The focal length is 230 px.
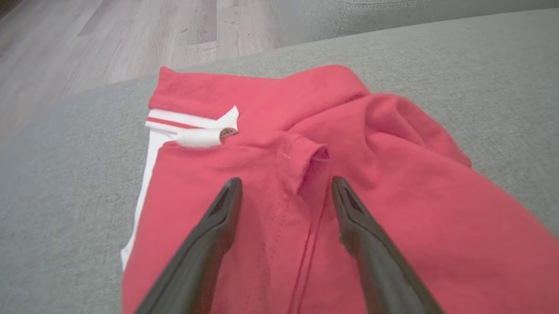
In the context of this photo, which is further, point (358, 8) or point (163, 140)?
point (358, 8)

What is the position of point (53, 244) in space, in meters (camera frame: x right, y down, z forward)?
(-0.145, 0.056, 0.141)

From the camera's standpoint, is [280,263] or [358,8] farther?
[358,8]

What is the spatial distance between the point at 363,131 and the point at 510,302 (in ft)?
0.265

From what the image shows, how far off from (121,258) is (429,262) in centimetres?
15.4

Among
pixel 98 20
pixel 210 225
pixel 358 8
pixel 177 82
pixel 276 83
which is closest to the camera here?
pixel 210 225

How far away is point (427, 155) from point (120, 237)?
173 millimetres

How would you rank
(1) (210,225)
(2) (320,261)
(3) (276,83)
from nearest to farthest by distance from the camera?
1. (1) (210,225)
2. (2) (320,261)
3. (3) (276,83)

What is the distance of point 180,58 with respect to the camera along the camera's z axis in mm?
935

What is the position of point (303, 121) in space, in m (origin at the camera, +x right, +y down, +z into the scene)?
(0.012, -0.017, 0.113)

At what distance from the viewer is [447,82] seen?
0.181 m

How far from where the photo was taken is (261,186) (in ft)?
0.342

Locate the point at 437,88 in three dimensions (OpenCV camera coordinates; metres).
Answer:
(0.126, -0.055, 0.178)

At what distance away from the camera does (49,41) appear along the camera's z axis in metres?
1.154

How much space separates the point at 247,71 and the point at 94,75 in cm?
104.1

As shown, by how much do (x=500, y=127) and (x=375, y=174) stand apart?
0.397ft

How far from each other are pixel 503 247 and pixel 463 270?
0.016 m

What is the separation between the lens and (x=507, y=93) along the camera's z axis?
16.7 centimetres

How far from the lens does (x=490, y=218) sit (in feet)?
0.259

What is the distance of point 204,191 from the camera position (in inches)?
4.29

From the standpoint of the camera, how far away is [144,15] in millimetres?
1210

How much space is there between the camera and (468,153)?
13.9 cm

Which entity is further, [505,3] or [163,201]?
[505,3]
